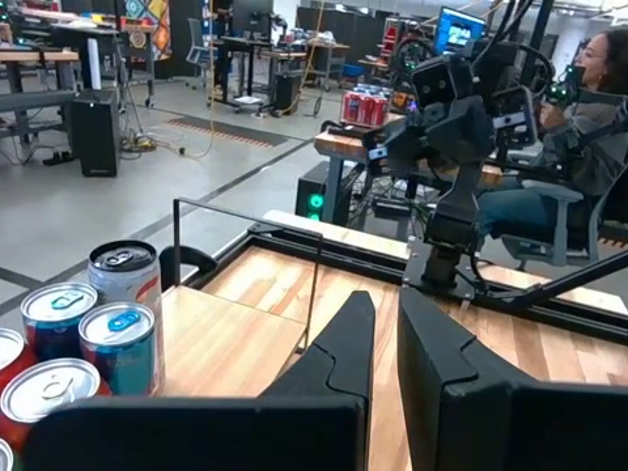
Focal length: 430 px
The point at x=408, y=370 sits 3.3 inches from the camera.
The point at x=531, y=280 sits 32.0 inches from the camera.
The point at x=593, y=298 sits 31.3 inches from the camera.
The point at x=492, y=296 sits 28.9 inches from the camera.
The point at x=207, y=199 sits 129.0 inches from the camera.
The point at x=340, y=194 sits 82.5 inches from the camera.
